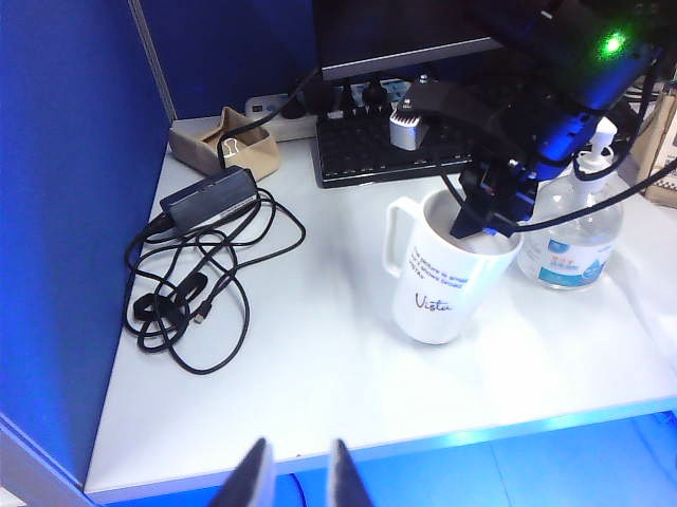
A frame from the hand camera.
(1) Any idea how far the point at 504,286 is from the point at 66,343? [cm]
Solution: 41.0
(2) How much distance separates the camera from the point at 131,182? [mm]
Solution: 587
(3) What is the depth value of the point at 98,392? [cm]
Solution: 43.5
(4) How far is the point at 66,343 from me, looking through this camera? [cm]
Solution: 38.9
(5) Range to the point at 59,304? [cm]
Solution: 38.7
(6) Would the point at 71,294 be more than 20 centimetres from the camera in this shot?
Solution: Yes.
